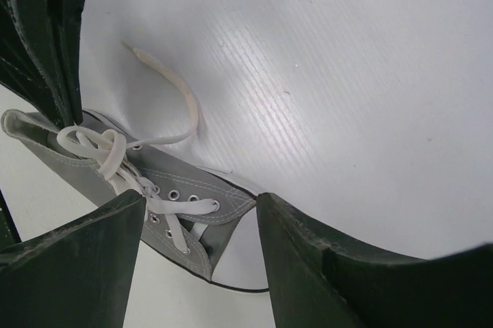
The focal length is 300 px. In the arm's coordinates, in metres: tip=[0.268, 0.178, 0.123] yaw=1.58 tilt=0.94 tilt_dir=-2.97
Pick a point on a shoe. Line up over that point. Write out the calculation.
Shoe: at (200, 228)
Going straight down, the gripper lands at: (222, 192)
Offset right in the image ≈ -0.016 m
Offset up in the image ≈ -0.028 m
Image right, in the arm's axes = (cos(yaw), sin(yaw)) = (cos(1.58), sin(1.58)) = (-0.009, 1.000)
Image up, in the arm's axes = (-sin(yaw), cos(yaw)) = (-1.000, -0.009)
Move = offset right × image right + offset up × image up = -0.016 × (-0.009, 1.000) + (-0.028) × (-1.000, -0.009) = (0.028, -0.016) m
New position = tip + move = (0.268, 0.178) + (0.028, -0.016) = (0.296, 0.162) m
Distance to move = √(0.028² + (-0.016)²) = 0.032 m
Lined up before moving (within 0.02 m)? 0.032 ≥ 0.02, so no
